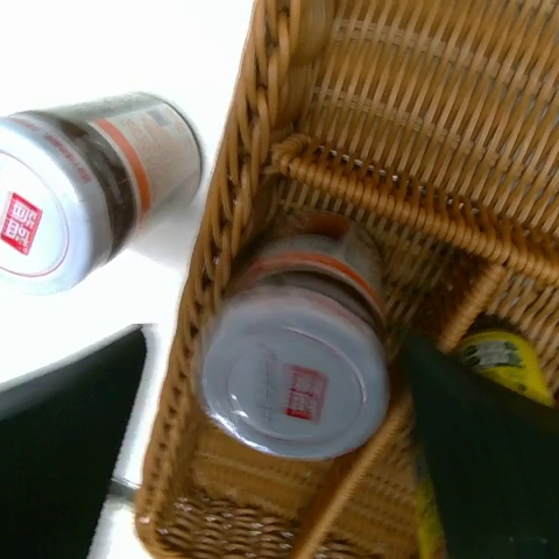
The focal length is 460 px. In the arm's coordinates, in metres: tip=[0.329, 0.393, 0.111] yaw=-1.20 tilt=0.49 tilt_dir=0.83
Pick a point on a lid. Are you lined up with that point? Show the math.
Lid: at (291, 367)
Where the gripper would land: (274, 337)
Error right in the image ≈ 0.008 m
Error up in the image ≈ -0.004 m
Image right, in the arm's axes = (cos(yaw), sin(yaw)) = (cos(-1.20), sin(-1.20)) = (0.362, -0.932)
Image up, in the arm's axes = (-sin(yaw), cos(yaw)) = (0.932, 0.362)
Move = error right × image right + error up × image up = 0.008 × (0.362, -0.932) + (-0.004) × (0.932, 0.362) = (-0.001, -0.009) m
Goal = tip + move = (0.329, 0.393) + (-0.001, -0.009) = (0.328, 0.384) m
Length of the move = √((-0.001)² + (-0.009)²) = 0.009 m
Lined up (within 0.02 m)? 0.009 < 0.02, so yes
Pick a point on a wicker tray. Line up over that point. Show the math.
Wicker tray: at (488, 134)
Where the gripper would land: (274, 337)
Error right in the image ≈ 0.069 m
Error up in the image ≈ 0.055 m
Image right, in the arm's axes = (cos(yaw), sin(yaw)) = (cos(-1.20), sin(-1.20)) = (0.362, -0.932)
Image up, in the arm's axes = (-sin(yaw), cos(yaw)) = (0.932, 0.362)
Move = error right × image right + error up × image up = 0.069 × (0.362, -0.932) + 0.055 × (0.932, 0.362) = (0.076, -0.044) m
Goal = tip + move = (0.329, 0.393) + (0.076, -0.044) = (0.405, 0.349) m
Length of the move = √(0.076² + (-0.044)²) = 0.088 m
Lined up before the move (within 0.02 m)? 0.088 ≥ 0.02, so no
